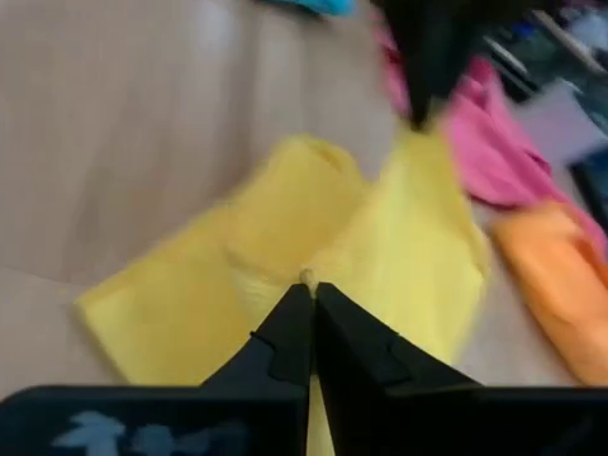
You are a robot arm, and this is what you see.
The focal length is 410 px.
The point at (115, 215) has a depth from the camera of 171 mm.
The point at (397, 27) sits 213 mm from the camera.
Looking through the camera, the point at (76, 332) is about 142 mm away.
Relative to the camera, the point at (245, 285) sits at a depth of 185 mm.
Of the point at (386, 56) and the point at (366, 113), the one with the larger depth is the point at (386, 56).
